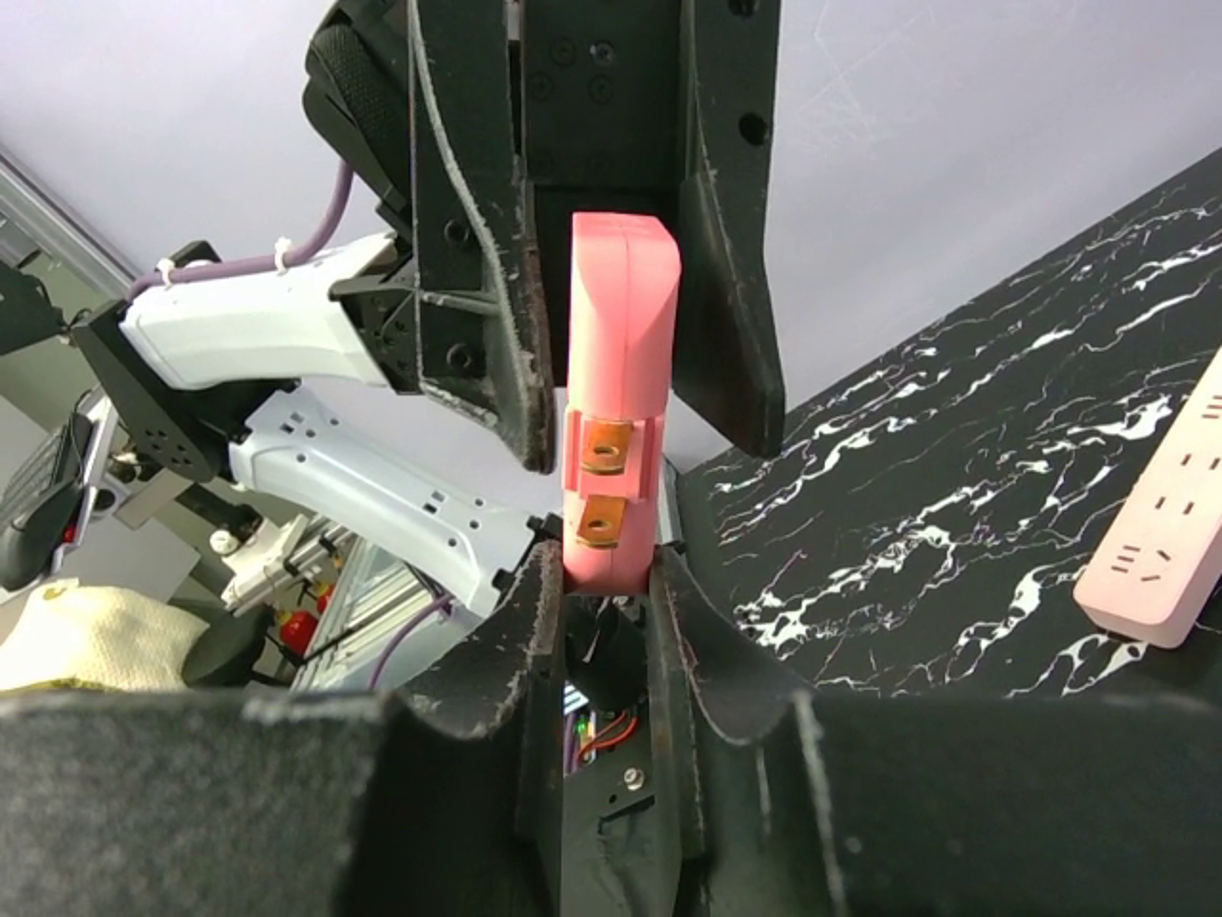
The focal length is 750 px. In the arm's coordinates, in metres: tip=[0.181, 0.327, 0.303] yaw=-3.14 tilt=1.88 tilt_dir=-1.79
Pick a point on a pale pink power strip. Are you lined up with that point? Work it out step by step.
Pale pink power strip: pixel (1152, 574)
Spot straight below the gripper: (609, 564)
Error right in the image ≈ 0.139 m
Error up in the image ≈ 0.163 m
Image right, in the arm's axes = (cos(yaw), sin(yaw)) = (cos(-3.14), sin(-3.14)) = (-1.000, -0.002)
Image up, in the arm's axes = (-sin(yaw), cos(yaw)) = (0.002, -1.000)
Move = error right · image right + error up · image up = 0.139 · (-1.000, -0.002) + 0.163 · (0.002, -1.000) = (-0.139, -0.163) m
Goal = tip + move = (0.181, 0.327) + (-0.139, -0.163) = (0.042, 0.164) m
Distance to move = √((-0.139)² + (-0.163)²) = 0.214 m
Lined up (within 0.02 m)? 0.214 ≥ 0.02, so no
